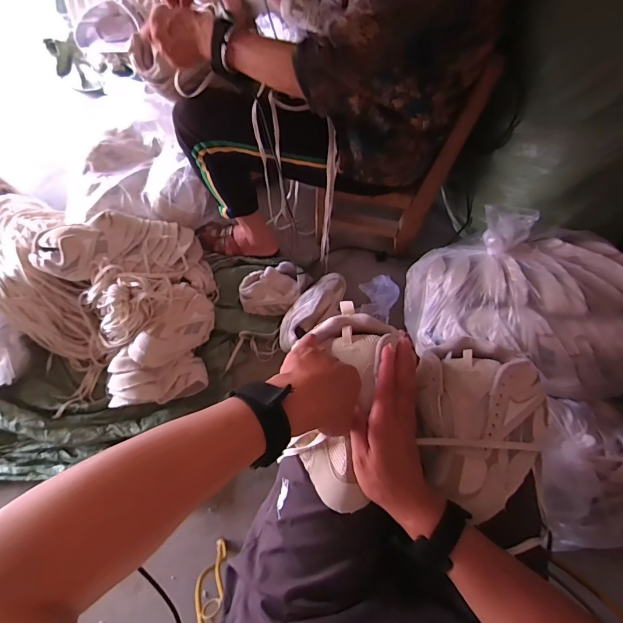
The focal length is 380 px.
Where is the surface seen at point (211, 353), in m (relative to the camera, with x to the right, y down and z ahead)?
(-0.254, 0.105, 0.961)

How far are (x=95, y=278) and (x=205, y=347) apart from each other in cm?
31.8

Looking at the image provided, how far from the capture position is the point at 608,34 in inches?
25.35

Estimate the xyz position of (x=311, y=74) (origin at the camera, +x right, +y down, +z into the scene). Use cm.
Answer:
(0.0, -32.7, 52.6)

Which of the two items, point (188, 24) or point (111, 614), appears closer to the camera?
point (188, 24)

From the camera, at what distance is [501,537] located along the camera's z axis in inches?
17.39

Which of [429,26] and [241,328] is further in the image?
[241,328]

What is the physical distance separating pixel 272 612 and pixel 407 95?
783 millimetres

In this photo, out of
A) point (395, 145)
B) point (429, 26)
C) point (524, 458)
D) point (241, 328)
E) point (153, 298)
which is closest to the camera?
point (524, 458)

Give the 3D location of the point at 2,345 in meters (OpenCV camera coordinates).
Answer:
(-0.682, 0.075, 0.838)

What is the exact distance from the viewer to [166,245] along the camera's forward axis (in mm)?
990

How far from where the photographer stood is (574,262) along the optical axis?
0.72m

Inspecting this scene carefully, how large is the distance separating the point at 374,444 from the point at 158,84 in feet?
2.44

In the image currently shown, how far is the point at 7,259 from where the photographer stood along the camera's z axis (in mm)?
862

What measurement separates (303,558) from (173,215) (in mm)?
915

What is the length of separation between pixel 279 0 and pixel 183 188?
84.5cm

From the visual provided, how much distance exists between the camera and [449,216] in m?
1.09

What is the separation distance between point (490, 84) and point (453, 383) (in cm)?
50.5

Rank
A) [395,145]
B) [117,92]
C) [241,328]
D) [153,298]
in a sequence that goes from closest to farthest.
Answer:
[395,145], [153,298], [241,328], [117,92]

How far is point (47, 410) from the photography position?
0.89 metres

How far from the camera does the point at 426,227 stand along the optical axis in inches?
45.04

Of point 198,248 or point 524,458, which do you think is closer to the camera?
point 524,458

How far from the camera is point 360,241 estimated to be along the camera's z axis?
121.0 centimetres
